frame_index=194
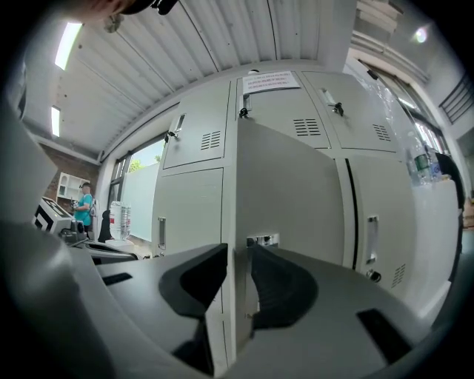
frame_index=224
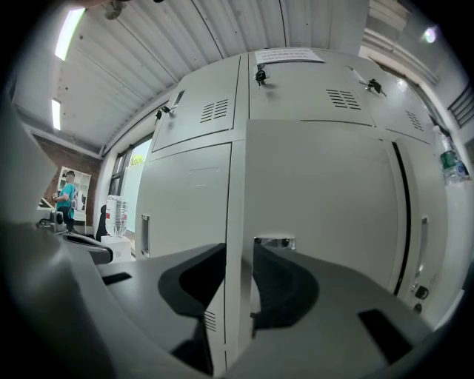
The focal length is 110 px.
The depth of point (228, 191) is 18 cm.
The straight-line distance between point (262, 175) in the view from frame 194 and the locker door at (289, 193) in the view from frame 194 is 4 cm.
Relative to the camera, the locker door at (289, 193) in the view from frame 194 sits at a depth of 13 cm.
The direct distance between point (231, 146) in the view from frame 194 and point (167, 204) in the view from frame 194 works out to 28 cm.
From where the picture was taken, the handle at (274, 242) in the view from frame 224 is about 14 cm away.
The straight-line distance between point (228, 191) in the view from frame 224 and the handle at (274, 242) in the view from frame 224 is 10 cm.
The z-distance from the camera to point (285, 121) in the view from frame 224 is 17 cm.
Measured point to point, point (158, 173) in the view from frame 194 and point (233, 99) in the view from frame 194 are 40 cm apart.
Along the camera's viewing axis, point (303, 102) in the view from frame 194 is 28 cm out.
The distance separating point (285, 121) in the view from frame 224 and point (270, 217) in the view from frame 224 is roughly 17 cm.
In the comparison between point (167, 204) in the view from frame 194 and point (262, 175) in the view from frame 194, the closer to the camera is point (262, 175) in the view from frame 194.
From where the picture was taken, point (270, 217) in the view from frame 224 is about 15 cm away.
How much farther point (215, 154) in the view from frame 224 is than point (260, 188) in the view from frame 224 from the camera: 4 cm.
